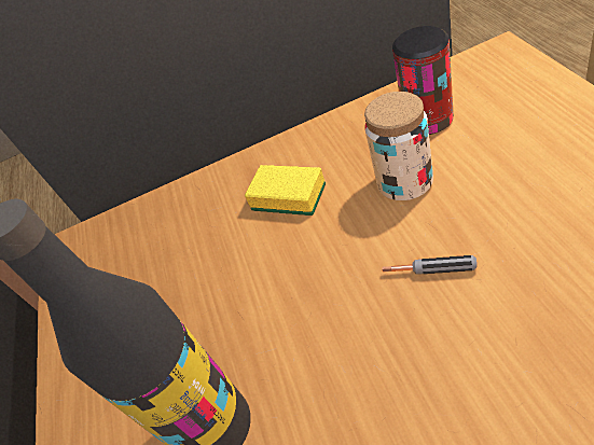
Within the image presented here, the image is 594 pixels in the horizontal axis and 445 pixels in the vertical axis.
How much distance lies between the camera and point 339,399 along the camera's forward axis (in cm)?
48.2

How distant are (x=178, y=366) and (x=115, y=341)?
0.060 meters

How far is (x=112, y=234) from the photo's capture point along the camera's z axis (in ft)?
2.363

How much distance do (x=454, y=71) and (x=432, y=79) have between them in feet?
0.535

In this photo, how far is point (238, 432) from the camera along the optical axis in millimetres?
467

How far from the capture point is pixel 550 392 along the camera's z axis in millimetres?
436

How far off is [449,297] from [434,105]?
25.4 cm

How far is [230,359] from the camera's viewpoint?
54.1 centimetres

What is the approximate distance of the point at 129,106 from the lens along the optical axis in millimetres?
871

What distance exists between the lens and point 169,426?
402 millimetres

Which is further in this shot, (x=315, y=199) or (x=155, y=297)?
(x=315, y=199)

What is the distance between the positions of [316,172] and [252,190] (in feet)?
0.272

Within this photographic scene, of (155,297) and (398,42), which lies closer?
(155,297)

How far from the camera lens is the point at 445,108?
0.655 metres

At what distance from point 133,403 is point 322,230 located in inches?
12.45

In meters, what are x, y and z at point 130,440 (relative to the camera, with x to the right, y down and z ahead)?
(-0.162, 0.212, 0.511)

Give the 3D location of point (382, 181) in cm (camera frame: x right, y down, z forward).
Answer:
(9.9, -4.8, 60.6)

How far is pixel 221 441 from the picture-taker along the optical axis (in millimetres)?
450

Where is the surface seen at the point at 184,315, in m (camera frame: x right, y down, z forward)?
(-0.127, 0.105, 0.594)

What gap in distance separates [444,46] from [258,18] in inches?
14.33
